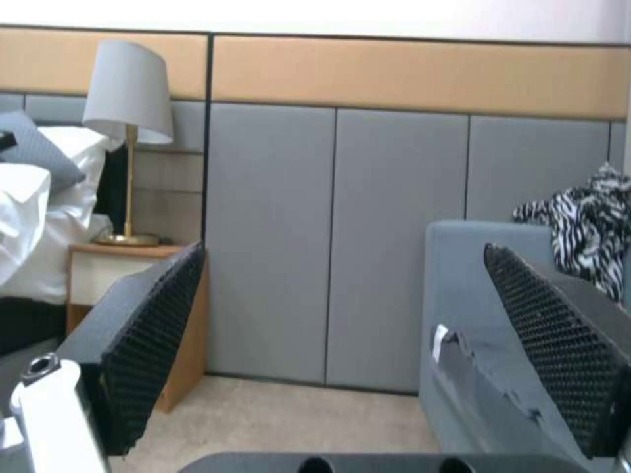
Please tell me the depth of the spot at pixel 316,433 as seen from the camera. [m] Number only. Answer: 1.13
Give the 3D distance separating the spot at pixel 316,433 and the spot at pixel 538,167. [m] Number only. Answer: 1.18
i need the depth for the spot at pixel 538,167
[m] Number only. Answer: 1.29
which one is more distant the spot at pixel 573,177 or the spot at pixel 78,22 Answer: spot at pixel 78,22
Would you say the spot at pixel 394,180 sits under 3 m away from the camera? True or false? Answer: true
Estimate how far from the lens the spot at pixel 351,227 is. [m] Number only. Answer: 1.39
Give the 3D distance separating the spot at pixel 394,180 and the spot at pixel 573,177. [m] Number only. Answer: 0.71
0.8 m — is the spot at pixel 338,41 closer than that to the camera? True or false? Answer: false
